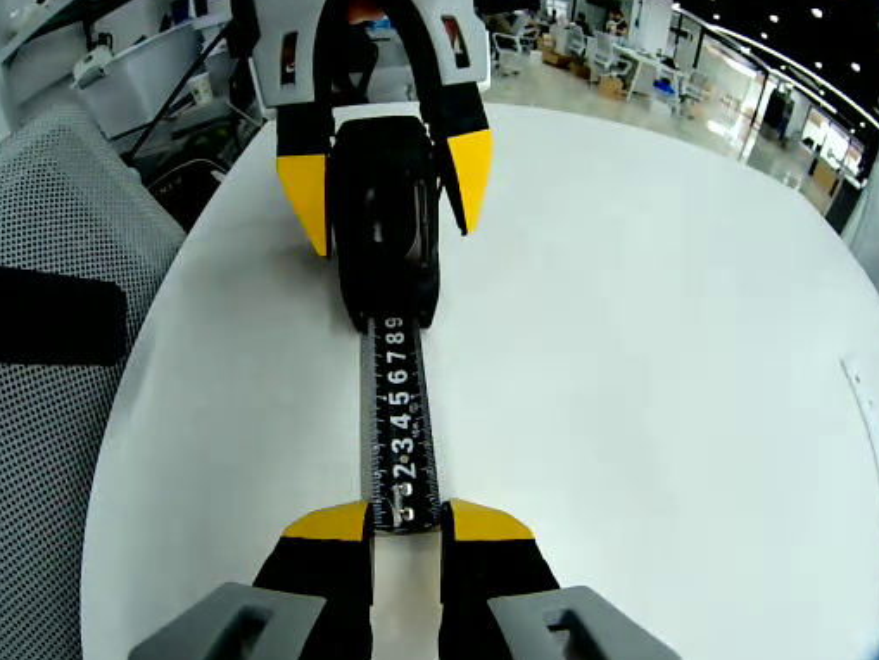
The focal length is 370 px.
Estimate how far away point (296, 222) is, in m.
0.248
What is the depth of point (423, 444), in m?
0.130
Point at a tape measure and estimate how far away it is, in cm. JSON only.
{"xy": [406, 503], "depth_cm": 11.4}
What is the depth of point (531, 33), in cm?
327.5
